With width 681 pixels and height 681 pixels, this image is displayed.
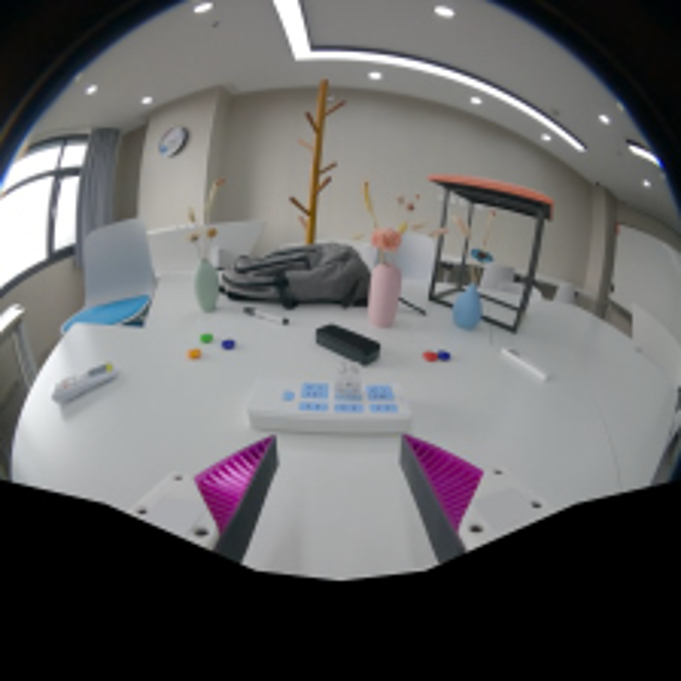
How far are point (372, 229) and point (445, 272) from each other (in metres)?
0.92

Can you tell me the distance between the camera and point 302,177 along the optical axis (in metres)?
2.39

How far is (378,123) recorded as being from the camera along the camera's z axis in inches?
83.84

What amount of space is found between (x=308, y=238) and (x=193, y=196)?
5.801ft

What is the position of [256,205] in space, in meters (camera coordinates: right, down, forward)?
(-0.900, -1.440, 2.494)

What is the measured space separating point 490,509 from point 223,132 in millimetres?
3319

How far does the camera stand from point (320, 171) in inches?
45.53

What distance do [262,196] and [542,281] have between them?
3344 mm

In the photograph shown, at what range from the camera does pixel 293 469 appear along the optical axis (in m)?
0.27

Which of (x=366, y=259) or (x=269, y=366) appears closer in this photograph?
(x=269, y=366)

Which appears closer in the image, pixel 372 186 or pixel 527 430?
pixel 527 430

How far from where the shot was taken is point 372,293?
652mm

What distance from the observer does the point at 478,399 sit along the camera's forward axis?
410 mm

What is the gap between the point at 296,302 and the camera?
2.531 ft

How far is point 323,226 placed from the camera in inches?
104.33

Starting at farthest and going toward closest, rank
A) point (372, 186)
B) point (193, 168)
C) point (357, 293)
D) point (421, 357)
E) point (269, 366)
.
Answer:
point (372, 186) → point (193, 168) → point (357, 293) → point (421, 357) → point (269, 366)

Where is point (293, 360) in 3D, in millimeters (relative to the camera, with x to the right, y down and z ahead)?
(-89, 39, 493)

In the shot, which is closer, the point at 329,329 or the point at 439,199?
the point at 329,329

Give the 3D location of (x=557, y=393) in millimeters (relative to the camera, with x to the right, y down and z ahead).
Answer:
(472, 118, 420)

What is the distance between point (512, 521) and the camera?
0.06 meters

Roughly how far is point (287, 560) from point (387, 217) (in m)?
2.94

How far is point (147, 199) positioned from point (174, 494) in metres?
3.19

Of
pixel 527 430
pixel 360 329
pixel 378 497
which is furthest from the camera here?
pixel 360 329
